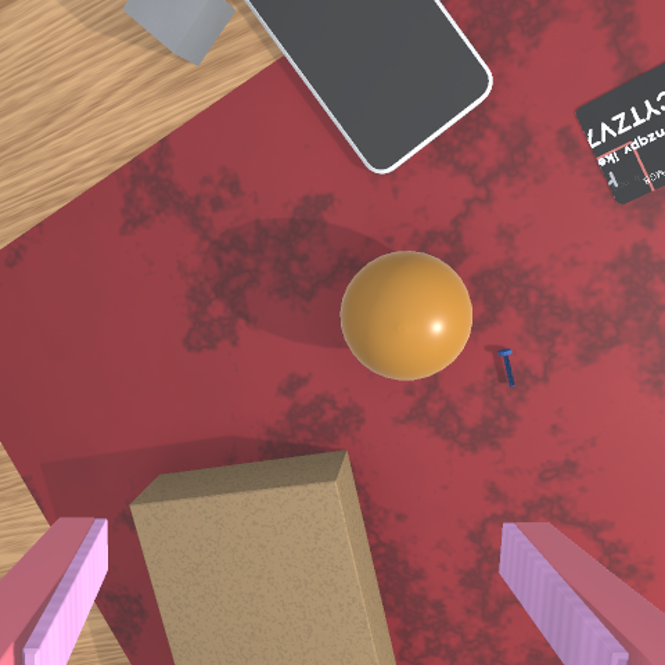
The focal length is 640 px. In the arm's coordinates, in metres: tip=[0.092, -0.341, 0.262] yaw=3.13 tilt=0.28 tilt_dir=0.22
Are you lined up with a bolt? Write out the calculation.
Bolt: pixel (507, 365)
Where the gripper would land: (386, 332)
Gap right in the picture ~ 0.062 m
Gap up in the picture ~ -0.026 m
Picture right, in the arm's axes = (cos(yaw), sin(yaw)) = (cos(3.13), sin(3.13)) = (-1.000, 0.012)
Picture up, in the arm's axes = (-sin(yaw), cos(yaw)) = (-0.012, -1.000)
Move = gap right * picture right + gap up * picture up = 0.062 * (-1.000, 0.012) + (-0.026) * (-0.012, -1.000) = (-0.062, 0.027) m
New position = tip + move = (0.092, -0.341) + (-0.062, 0.027) = (0.030, -0.314) m
Distance to move = sqrt((-0.062)**2 + 0.027**2) = 0.068 m
Lined up (within 0.02 m)? 0.068 >= 0.02, so no
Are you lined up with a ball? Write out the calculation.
Ball: pixel (406, 315)
Where the gripper would land: (386, 332)
Gap right in the picture ~ 0.008 m
Gap up in the picture ~ 0.009 m
Picture right, in the arm's axes = (cos(yaw), sin(yaw)) = (cos(3.13), sin(3.13)) = (-1.000, 0.012)
Picture up, in the arm's axes = (-sin(yaw), cos(yaw)) = (-0.012, -1.000)
Move = gap right * picture right + gap up * picture up = 0.008 * (-1.000, 0.012) + 0.009 * (-0.012, -1.000) = (-0.008, -0.009) m
New position = tip + move = (0.092, -0.341) + (-0.008, -0.009) = (0.084, -0.350) m
Distance to move = sqrt((-0.008)**2 + (-0.009)**2) = 0.012 m
Lined up (within 0.02 m)? 0.012 < 0.02, so yes
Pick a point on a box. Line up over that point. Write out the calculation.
Box: pixel (263, 564)
Where the gripper would land: (386, 332)
Gap right in the picture ~ -0.063 m
Gap up in the picture ~ -0.146 m
Picture right, in the arm's axes = (cos(yaw), sin(yaw)) = (cos(3.13), sin(3.13)) = (-1.000, 0.012)
Picture up, in the arm's axes = (-sin(yaw), cos(yaw)) = (-0.012, -1.000)
Move = gap right * picture right + gap up * picture up = -0.063 * (-1.000, 0.012) + (-0.146) * (-0.012, -1.000) = (0.065, 0.145) m
New position = tip + move = (0.092, -0.341) + (0.065, 0.145) = (0.157, -0.196) m
Distance to move = sqrt(0.065**2 + 0.145**2) = 0.159 m
Lined up already (within 0.02 m)? 0.159 >= 0.02, so no
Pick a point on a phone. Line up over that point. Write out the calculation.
Phone: pixel (380, 69)
Where the gripper would land: (386, 332)
Gap right in the picture ~ -0.015 m
Gap up in the picture ~ 0.127 m
Picture right, in the arm's axes = (cos(yaw), sin(yaw)) = (cos(3.13), sin(3.13)) = (-1.000, 0.012)
Picture up, in the arm's axes = (-sin(yaw), cos(yaw)) = (-0.012, -1.000)
Move = gap right * picture right + gap up * picture up = -0.015 * (-1.000, 0.012) + 0.127 * (-0.012, -1.000) = (0.013, -0.127) m
New position = tip + move = (0.092, -0.341) + (0.013, -0.127) = (0.105, -0.468) m
Distance to move = sqrt(0.013**2 + (-0.127)**2) = 0.128 m
Lined up already (within 0.02 m)? 0.128 >= 0.02, so no
